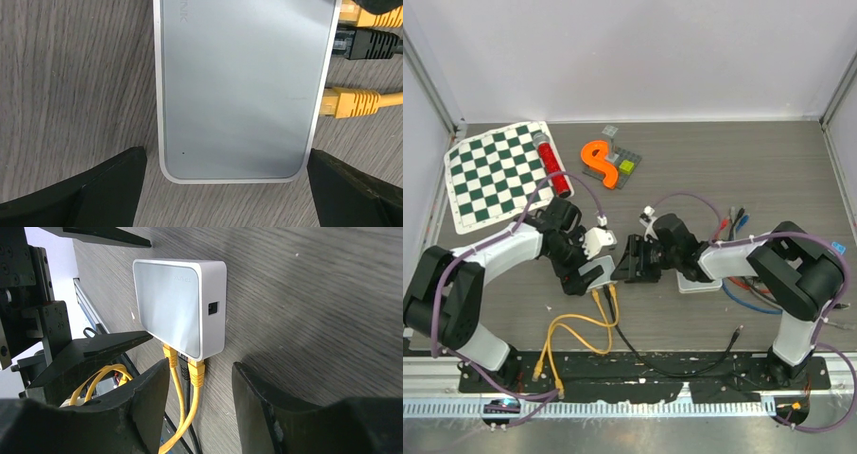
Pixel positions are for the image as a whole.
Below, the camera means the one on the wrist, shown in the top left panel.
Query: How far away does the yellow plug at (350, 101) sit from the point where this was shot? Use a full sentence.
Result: Measured from the camera, the yellow plug at (350, 101) is 0.137 meters away.
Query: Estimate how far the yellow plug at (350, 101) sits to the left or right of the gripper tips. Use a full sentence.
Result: Centering the tool tip on the yellow plug at (350, 101) calls for a sideways translation of 0.059 meters right.
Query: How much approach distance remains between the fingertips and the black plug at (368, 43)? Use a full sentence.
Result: Depth-wise, along the approach, the black plug at (368, 43) lies in front of the fingers by 0.022 meters.
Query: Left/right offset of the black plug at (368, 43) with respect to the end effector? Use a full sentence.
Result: I need to move sideways to line up with the black plug at (368, 43), and the move is 0.062 meters right.
